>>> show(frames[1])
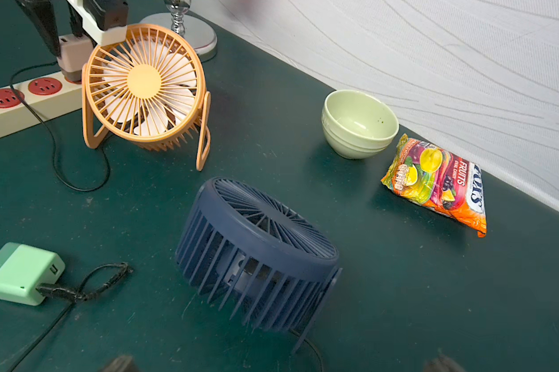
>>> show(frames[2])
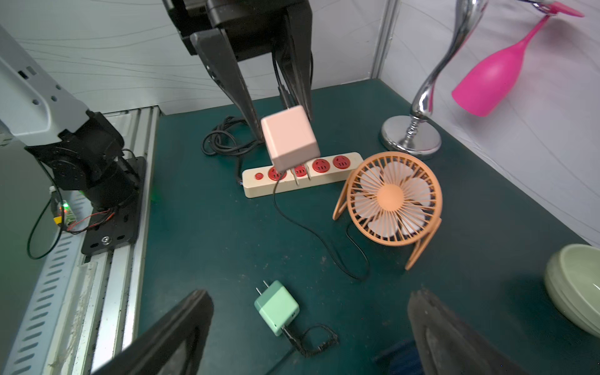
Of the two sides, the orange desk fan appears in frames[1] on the left.
